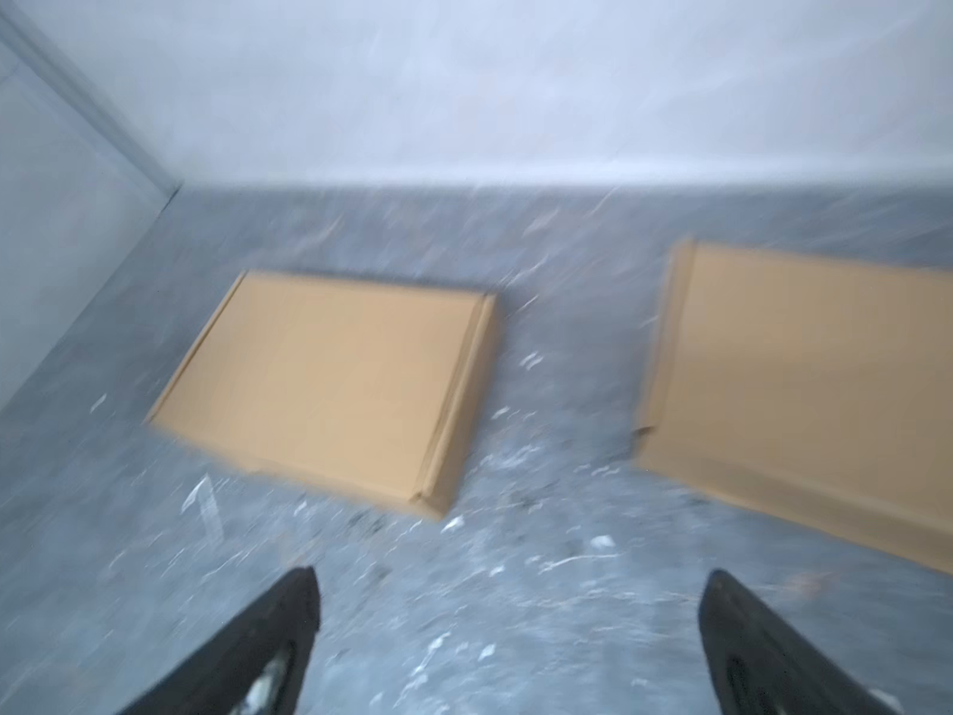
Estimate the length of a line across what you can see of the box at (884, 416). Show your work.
True size ≈ 17.2 cm
Edges: (869, 546), (902, 269)
Size in the image = √((902 − 869)² + (546 − 269)²) = 279 px
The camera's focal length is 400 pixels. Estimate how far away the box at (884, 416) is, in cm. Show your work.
Depth = focal length × true size / size in the image = 400 × 17.2 / 279 = 24.7 cm
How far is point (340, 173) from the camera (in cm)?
55.8
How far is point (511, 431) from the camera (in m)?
0.333
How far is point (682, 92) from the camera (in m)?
0.382
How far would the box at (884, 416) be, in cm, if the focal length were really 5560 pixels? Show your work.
Depth = focal length × true size / size in the image = 5560 × 17.2 / 279 = 342.8 cm
